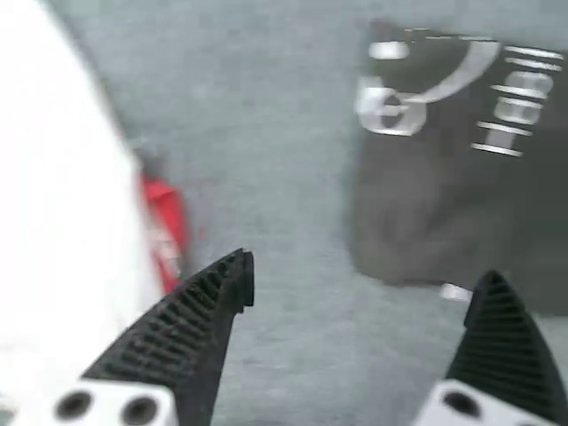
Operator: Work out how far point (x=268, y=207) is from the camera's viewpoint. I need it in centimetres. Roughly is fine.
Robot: approximately 26 centimetres
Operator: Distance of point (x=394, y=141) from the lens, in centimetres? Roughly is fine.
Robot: approximately 24 centimetres
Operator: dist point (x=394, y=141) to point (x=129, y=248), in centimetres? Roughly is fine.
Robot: approximately 17 centimetres
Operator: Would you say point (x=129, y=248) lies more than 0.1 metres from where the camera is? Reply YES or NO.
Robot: YES
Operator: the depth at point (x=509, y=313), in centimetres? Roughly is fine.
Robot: approximately 10 centimetres
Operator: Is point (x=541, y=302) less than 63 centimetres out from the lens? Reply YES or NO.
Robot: YES
